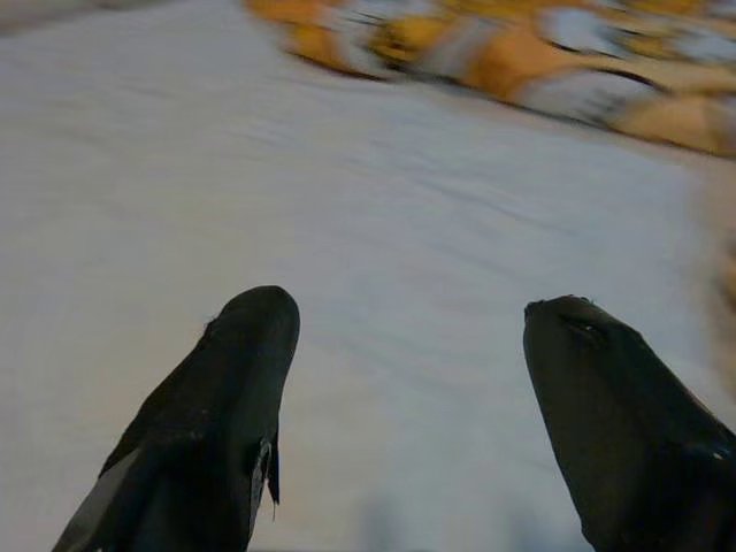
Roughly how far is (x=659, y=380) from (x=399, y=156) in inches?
16.95

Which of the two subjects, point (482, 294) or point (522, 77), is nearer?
point (482, 294)

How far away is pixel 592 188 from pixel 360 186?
0.210m

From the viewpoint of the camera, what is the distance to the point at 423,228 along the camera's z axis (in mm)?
394

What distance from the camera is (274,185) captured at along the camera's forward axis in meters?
0.451

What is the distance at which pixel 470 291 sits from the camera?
0.340 meters

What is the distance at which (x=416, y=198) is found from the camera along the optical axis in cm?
42.5

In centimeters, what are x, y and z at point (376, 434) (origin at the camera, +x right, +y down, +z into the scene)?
(0.3, 9.0, 26.8)

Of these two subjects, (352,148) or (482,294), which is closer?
(482,294)

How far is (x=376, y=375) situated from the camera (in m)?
0.295

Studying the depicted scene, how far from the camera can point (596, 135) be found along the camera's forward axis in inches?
18.92

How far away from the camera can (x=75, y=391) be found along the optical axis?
11.71 inches

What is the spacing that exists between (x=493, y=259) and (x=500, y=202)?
0.073 m

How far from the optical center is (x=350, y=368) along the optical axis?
0.299m

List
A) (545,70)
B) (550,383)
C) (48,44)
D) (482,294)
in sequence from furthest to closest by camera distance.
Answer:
1. (48,44)
2. (545,70)
3. (482,294)
4. (550,383)

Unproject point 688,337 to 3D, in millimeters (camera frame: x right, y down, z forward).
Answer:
(198, 38, 291)

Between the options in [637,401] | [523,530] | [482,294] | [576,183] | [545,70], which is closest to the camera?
[637,401]

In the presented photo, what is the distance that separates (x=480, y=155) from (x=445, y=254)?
0.152 m

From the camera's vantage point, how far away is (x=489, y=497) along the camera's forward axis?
241 millimetres

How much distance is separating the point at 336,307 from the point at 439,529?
15.8cm

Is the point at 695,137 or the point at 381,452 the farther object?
the point at 695,137

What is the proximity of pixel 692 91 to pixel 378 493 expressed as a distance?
0.455 m

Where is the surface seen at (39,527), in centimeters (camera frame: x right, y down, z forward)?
(-17.0, 12.9, 24.1)
